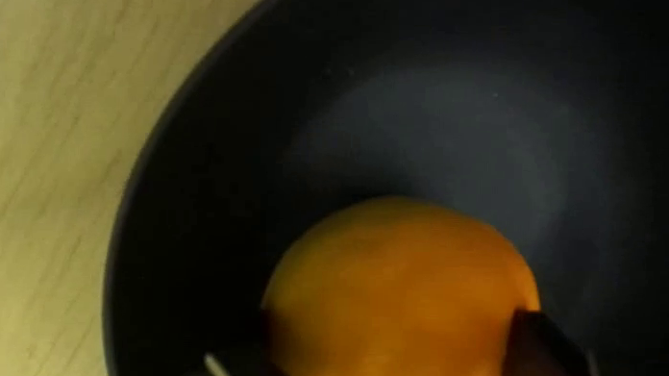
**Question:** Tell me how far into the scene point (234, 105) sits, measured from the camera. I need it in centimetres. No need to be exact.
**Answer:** 16

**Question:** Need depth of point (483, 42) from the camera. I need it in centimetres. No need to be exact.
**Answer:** 19

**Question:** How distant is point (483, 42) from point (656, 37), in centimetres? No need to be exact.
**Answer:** 4

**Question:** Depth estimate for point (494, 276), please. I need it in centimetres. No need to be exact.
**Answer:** 16

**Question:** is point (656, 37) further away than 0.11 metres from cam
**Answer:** yep

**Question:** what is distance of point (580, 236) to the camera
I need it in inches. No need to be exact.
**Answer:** 9

